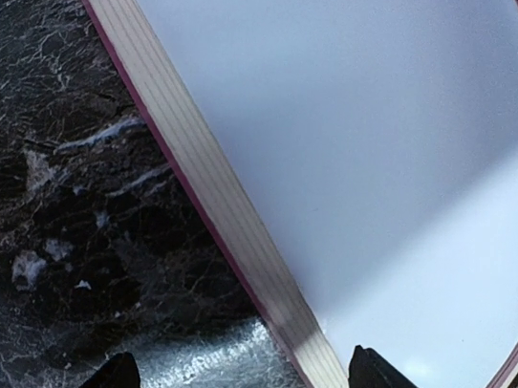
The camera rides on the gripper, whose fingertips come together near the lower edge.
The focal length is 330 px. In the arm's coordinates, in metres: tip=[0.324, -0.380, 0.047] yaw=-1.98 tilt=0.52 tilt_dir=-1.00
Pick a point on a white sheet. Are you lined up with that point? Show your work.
White sheet: pixel (370, 129)
Going straight down, the gripper lands at: (221, 335)
Gap right in the image ≈ 0.069 m
Gap up in the image ≈ 0.083 m
Image right, in the arm's axes = (cos(yaw), sin(yaw)) = (cos(-1.98), sin(-1.98)) = (-0.398, -0.917)
Image up, in the arm's axes = (-sin(yaw), cos(yaw)) = (0.917, -0.398)
Move = gap right * image right + gap up * image up = 0.069 * (-0.398, -0.917) + 0.083 * (0.917, -0.398) = (0.049, -0.096) m
New position = tip + move = (0.324, -0.380) + (0.049, -0.096) = (0.373, -0.476) m
Distance to move = sqrt(0.049^2 + (-0.096)^2) = 0.108 m
Lined up (within 0.02 m)? 0.108 >= 0.02, so no
